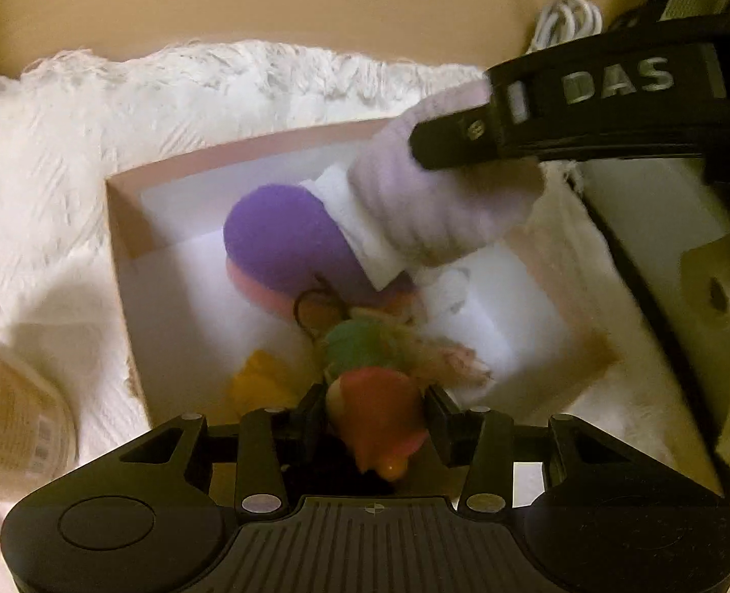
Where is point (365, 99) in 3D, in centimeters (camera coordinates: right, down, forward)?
(-0.1, -15.8, 27.7)

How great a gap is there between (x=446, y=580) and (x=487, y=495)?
2.3 centimetres

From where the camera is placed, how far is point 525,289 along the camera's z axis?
0.196 metres

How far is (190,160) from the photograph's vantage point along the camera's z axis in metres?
0.172

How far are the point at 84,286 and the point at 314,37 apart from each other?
23.0 cm

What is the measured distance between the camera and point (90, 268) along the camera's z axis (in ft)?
0.622

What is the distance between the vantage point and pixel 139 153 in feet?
0.622

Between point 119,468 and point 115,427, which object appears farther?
point 115,427

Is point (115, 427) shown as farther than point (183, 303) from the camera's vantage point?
No

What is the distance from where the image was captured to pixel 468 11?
0.769 ft

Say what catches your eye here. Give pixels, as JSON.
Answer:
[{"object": "box", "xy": [118, 250]}, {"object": "white shaggy rug", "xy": [41, 179]}]

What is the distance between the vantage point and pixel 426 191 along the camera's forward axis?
4.30 inches

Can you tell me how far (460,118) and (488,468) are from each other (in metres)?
0.082

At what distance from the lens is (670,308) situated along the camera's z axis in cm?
23.0

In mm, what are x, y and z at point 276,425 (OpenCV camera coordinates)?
(-24, 35, 97)

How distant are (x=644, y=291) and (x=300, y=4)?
1.118 feet

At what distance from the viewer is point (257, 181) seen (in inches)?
8.23
